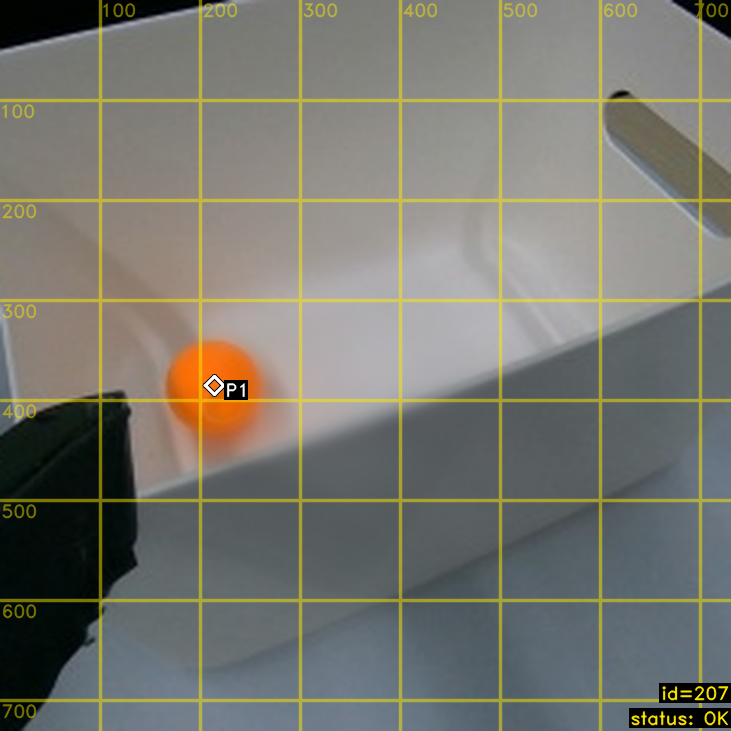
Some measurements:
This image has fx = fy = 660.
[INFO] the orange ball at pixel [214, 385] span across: 44 millimetres
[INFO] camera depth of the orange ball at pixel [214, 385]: 286 millimetres
